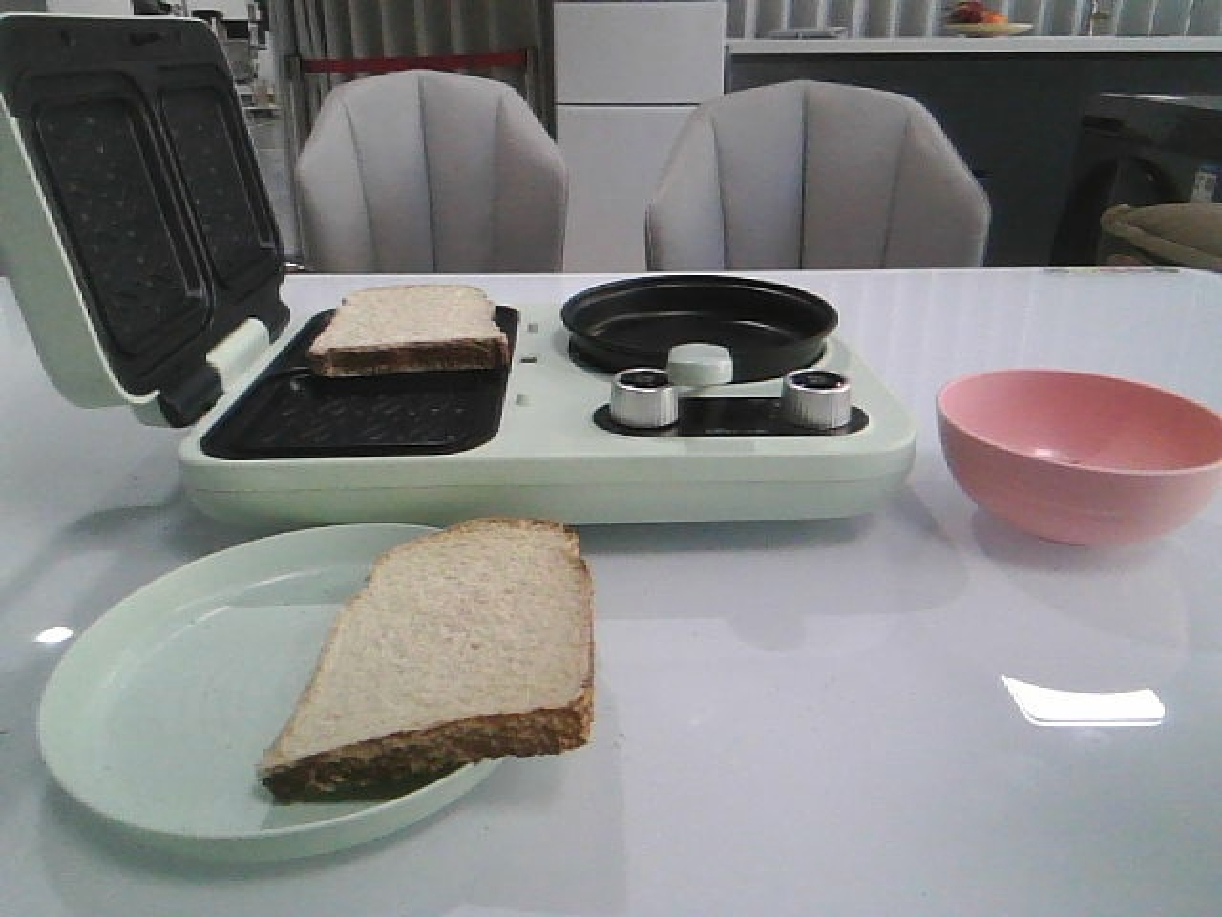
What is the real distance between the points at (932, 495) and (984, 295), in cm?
47.4
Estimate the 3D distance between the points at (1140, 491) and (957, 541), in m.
0.092
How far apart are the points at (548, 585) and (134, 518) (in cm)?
26.6
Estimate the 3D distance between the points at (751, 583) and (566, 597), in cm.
11.4
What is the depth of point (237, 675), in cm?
36.6
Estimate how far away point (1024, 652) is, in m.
0.389
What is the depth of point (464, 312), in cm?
59.0
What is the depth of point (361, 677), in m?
0.335
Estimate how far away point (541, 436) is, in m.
0.449
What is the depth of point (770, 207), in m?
1.404
